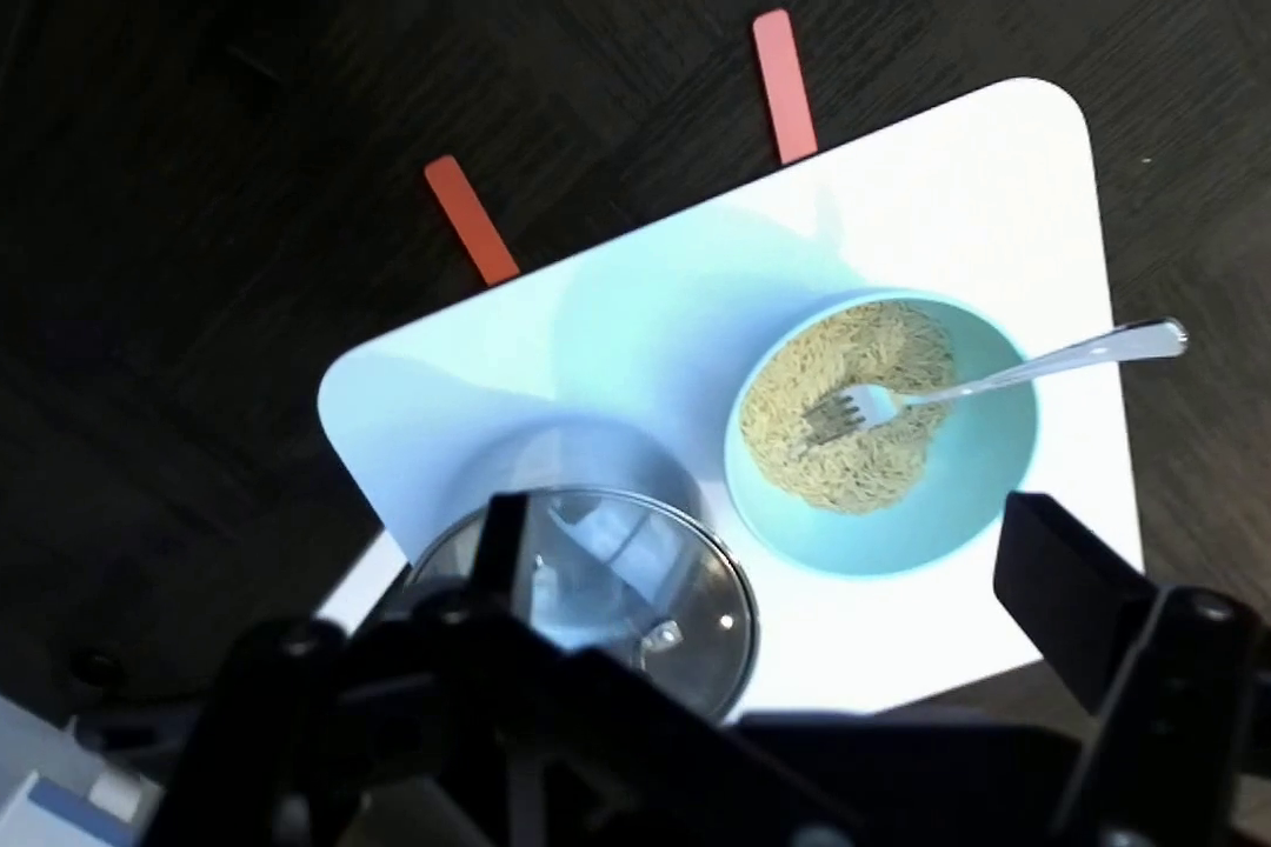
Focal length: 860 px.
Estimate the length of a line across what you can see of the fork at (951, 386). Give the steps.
Physical size ≈ 18.2 cm
Opposite edges: (807, 422), (1183, 329)
Size in pixels = sqrt((1183 - 807)^2 + (422 - 329)^2) = 387 px
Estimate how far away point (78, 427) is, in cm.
113.5
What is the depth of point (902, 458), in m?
0.480
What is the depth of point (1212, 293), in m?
1.104
